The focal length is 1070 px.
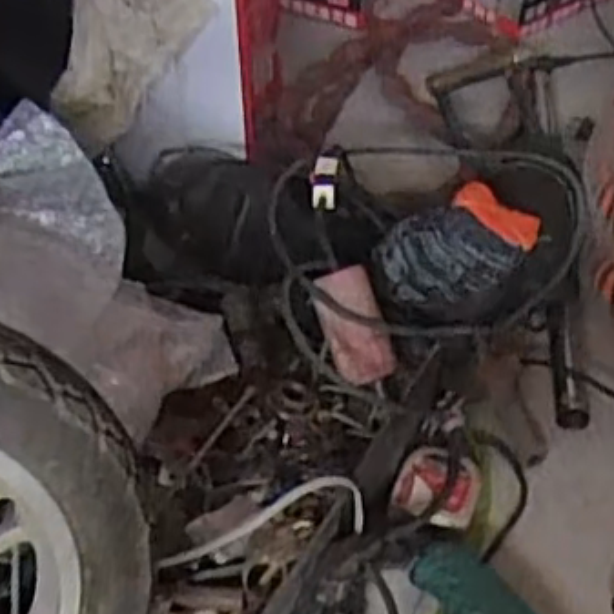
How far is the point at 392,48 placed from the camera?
1347 mm

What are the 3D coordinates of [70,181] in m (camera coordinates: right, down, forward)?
(-0.148, -0.080, 0.702)

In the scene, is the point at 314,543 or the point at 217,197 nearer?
the point at 314,543

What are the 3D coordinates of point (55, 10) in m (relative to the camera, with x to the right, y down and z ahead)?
(-0.207, -0.249, 0.917)

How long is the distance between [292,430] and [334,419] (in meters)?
0.044

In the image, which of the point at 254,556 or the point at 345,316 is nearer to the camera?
the point at 254,556

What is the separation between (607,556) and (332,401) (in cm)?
24.9

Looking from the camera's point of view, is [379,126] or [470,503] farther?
[379,126]

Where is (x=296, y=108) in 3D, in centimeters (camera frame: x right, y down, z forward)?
(-1.2, -23.8, 128.3)

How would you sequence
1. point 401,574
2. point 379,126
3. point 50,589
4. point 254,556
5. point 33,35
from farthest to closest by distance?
point 379,126 → point 33,35 → point 401,574 → point 254,556 → point 50,589

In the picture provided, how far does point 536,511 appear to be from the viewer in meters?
0.856

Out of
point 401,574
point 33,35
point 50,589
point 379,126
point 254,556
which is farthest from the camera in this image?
point 379,126

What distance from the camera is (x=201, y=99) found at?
996 mm

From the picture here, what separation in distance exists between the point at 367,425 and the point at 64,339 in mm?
289

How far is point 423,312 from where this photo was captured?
0.904 meters

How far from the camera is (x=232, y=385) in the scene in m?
0.847

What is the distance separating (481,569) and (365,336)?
0.195 metres

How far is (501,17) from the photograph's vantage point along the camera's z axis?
1.346m

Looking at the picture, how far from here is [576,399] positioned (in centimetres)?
90.2

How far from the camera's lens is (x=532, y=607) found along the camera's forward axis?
0.787 meters

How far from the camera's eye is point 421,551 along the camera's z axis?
792mm

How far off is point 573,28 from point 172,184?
0.698 metres

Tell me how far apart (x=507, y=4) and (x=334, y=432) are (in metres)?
0.736
